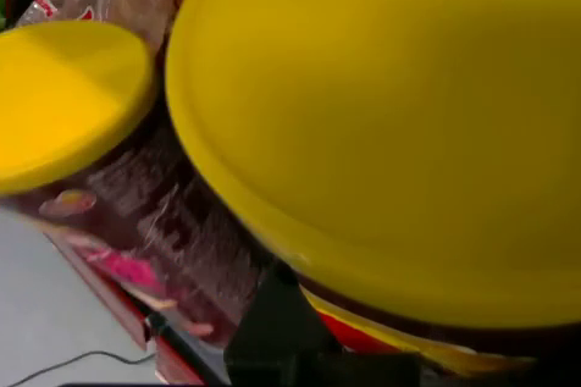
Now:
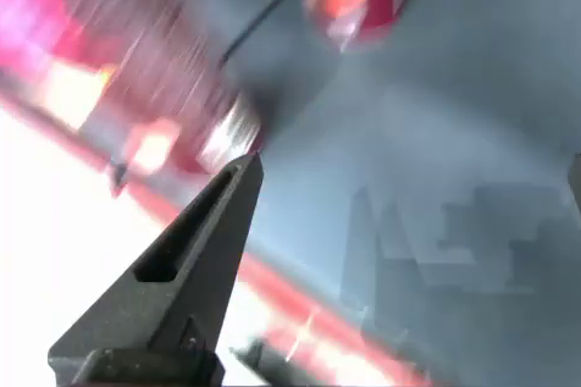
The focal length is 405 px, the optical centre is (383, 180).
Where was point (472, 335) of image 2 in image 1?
out of view
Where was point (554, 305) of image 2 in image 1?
out of view
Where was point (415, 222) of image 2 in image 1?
out of view
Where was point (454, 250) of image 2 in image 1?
out of view
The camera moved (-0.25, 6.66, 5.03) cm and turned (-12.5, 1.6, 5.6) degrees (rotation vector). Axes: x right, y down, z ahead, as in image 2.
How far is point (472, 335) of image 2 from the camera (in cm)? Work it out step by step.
In image 1: out of view, so can't triangulate
Estimated depth ≈ 19.6 cm
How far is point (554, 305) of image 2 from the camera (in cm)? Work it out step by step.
In image 1: out of view, so can't triangulate
Estimated depth ≈ 20.1 cm
